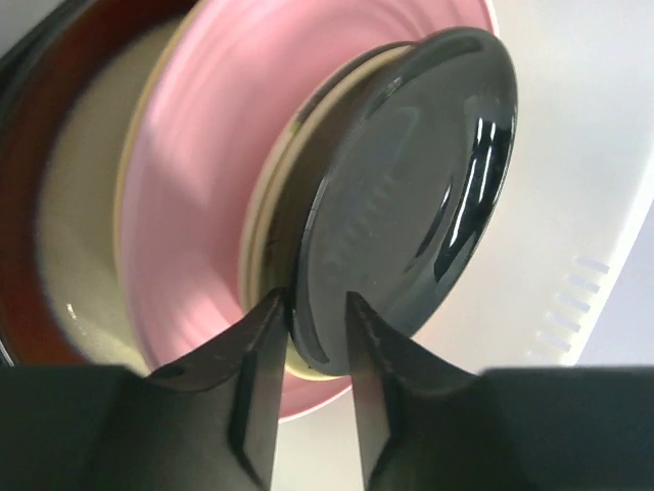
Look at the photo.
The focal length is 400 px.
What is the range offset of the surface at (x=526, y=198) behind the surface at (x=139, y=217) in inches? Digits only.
5
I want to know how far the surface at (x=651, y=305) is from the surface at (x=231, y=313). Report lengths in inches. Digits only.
15
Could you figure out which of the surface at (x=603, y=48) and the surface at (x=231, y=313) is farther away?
surface at (x=603, y=48)
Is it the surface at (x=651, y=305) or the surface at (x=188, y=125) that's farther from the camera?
surface at (x=651, y=305)
